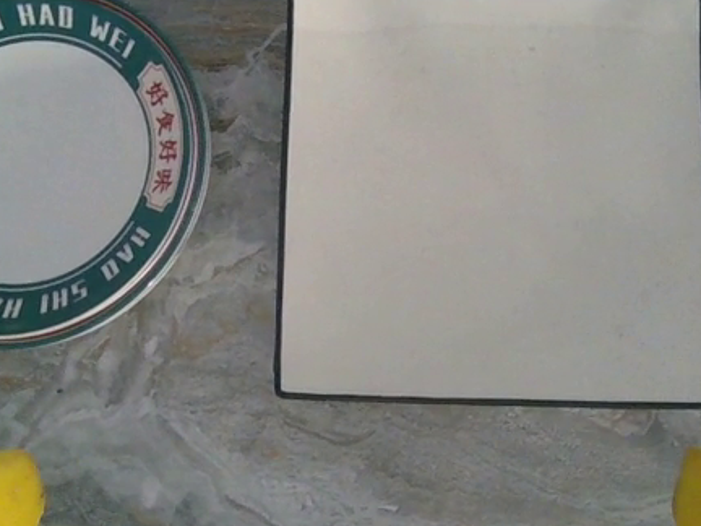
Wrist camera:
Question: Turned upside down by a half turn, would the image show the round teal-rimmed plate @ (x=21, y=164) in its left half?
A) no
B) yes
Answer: A

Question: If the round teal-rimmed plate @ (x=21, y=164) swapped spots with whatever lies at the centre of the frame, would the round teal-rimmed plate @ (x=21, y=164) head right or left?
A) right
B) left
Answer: A

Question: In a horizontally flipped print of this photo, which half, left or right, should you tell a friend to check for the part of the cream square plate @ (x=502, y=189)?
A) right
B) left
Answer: B

